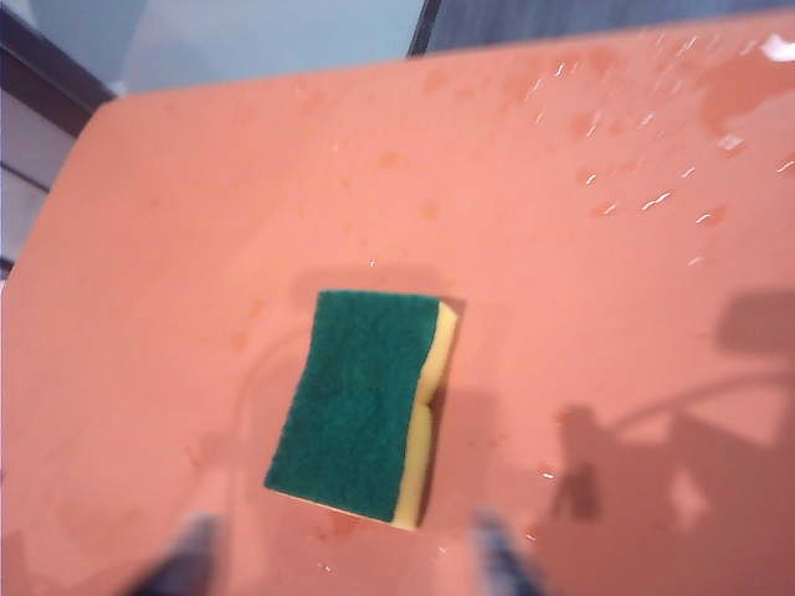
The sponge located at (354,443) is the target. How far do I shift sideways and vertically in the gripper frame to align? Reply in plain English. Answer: The alignment correction needed for the sponge located at (354,443) in the tool frame is 16 millimetres left and 110 millimetres down.
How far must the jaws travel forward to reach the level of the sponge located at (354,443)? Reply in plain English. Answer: Along where the gripper points, the separation between its tips and the sponge located at (354,443) is 121 millimetres.
